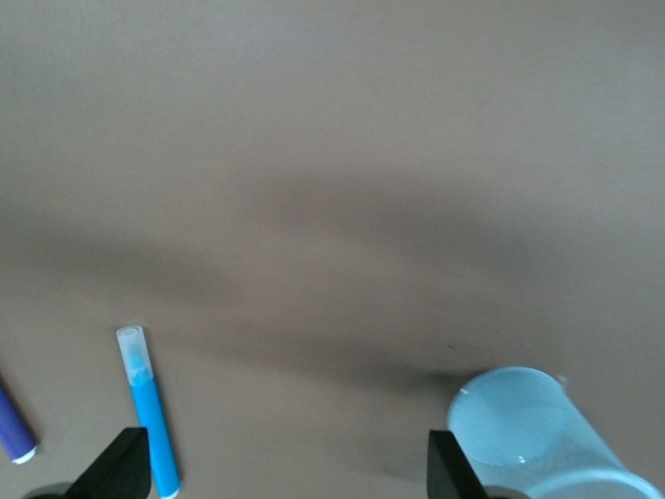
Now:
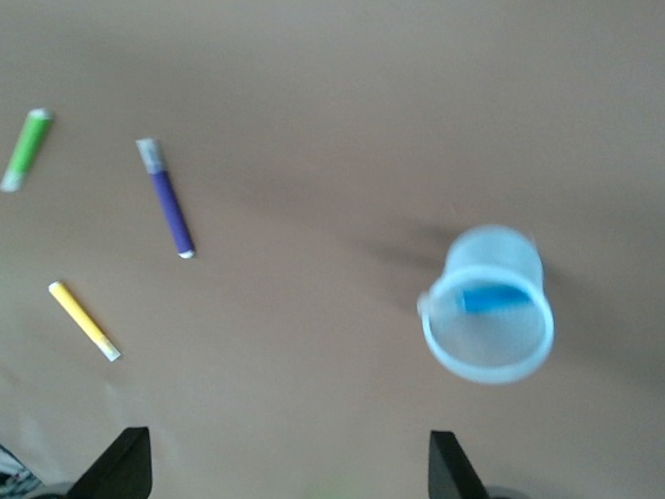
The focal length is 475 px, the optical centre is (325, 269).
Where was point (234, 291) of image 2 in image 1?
hidden
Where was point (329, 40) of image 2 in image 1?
[266, 134]
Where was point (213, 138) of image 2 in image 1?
[64, 278]
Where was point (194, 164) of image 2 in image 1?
[31, 318]
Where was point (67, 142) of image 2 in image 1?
out of view
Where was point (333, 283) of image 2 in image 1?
[277, 461]
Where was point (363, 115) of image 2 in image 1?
[322, 238]
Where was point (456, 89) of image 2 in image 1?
[454, 203]
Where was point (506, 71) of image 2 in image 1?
[519, 181]
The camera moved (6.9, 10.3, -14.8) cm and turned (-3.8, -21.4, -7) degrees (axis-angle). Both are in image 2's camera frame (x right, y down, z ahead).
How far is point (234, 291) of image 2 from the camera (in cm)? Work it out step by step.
Match in image 1: hidden, so can't triangulate
Estimated depth ≈ 53.5 cm
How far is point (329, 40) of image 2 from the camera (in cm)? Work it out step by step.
Match in image 1: (266, 134)
Lens distortion: small
Without the rotation = (266, 134) rotated by (3.8, 21.4, 7) degrees = (467, 99)
Disparity in x = 467 − 329 = 138 px
Pixels from centre = 467 − 325 = 142 px
Depth = (focal length × move right − pixels from centre × move ahead) ÷ disparity = (475 × 6.9 − 142 × (-14.8)) ÷ 138 = (3277.5 − (-2101.6)) ÷ 138 = 5379.1 ÷ 138 = 39.0 cm
